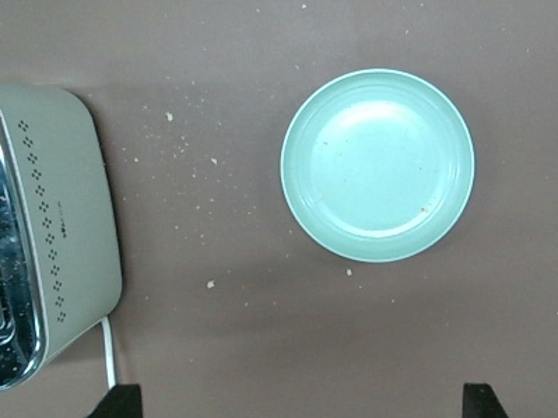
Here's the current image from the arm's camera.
> What's the remaining forward stroke to the mint-green plate at 379,150 (mm)? Format: JSON
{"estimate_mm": 416}
> How far must you still advance to be level with the toaster at 0,188 (mm)? Format: JSON
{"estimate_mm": 237}
> How far must the end effector travel sideways and vertically to aim directly at the toaster at 0,188 (mm)? Format: JSON Count right and down as positive.
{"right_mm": -239, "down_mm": -43}
> Q: in the end effector's frame, how should the end effector translate to align with the mint-green plate at 379,150 (mm)? Format: JSON Count right and down as positive.
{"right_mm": 53, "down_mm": -68}
